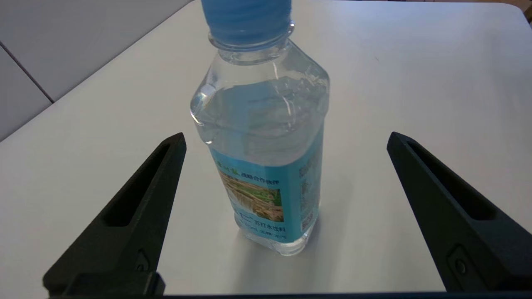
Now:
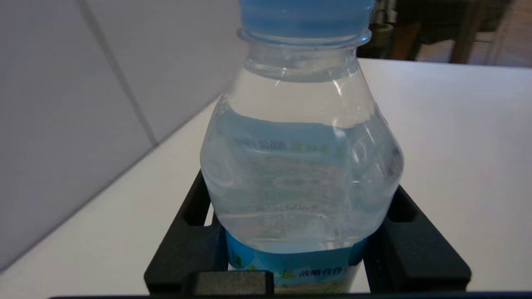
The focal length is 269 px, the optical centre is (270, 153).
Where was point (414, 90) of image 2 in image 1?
[334, 26]
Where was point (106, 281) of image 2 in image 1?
out of view
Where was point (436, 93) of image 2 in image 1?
[354, 28]
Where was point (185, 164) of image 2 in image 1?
[86, 115]
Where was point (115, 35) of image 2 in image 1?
out of view
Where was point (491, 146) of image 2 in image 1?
[396, 74]
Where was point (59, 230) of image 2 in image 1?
out of view
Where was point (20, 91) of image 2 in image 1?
out of view
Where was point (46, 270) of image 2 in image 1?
out of view
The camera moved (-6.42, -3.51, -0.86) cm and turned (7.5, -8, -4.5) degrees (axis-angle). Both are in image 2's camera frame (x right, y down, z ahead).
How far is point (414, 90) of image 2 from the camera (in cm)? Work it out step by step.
In image 1: (334, 26)
Lens distortion: small
With the camera's turn undone = (334, 26) rotated by (-7.5, 8, 4.5) degrees = (379, 69)
Parallax in x = 379 - 414 = -35 px
Pixels from centre = 379 - 270 = 109 px
Depth = (focal length * move right - pixels from centre * move ahead) / parallax = (269 * (-6.42) - 109 * (-0.86)) / (-35) = (-1726.98 - (-93.74)) / (-35) = -1633.24 / (-35) = 46.7 cm
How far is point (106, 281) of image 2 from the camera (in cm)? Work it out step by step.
In image 1: out of view, so can't triangulate
Depth ~ 26.9 cm
